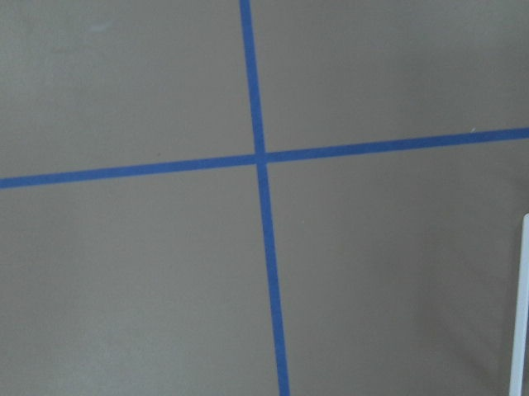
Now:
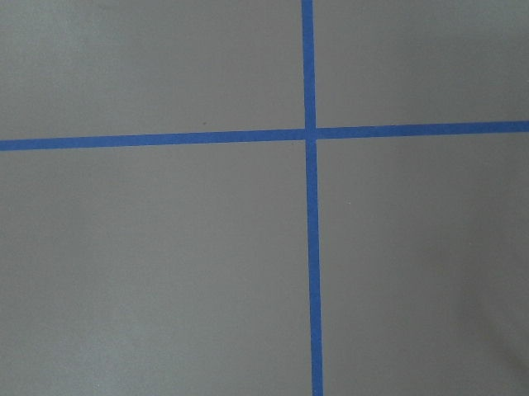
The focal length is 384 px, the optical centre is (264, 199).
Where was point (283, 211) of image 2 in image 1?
[239, 234]
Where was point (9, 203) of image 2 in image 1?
out of view
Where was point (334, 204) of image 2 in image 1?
[288, 223]
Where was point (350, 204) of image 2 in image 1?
[303, 222]
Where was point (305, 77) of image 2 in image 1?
[252, 104]
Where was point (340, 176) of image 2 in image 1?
[292, 197]
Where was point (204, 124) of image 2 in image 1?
[158, 154]
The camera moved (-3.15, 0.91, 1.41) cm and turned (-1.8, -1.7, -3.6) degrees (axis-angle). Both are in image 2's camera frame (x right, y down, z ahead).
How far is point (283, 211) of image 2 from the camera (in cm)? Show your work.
In image 1: (239, 234)
Lens distortion: small
Corrected for the turn = (239, 234) rotated by (1.8, 1.7, 3.6) degrees = (249, 221)
Shift in x = 249 - 283 = -34 px
Pixels from centre = 249 - 264 = -15 px
Depth = (focal length * move right - pixels from centre * move ahead) / shift = (384 * (-3.15) - (-15) * 1.41) / (-34) = (-1209.6 - (-21.15)) / (-34) = -1188.45 / (-34) = 35.0 cm
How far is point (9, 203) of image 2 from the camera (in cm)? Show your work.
In image 1: out of view, so can't triangulate
Estimated depth ~ 37.0 cm
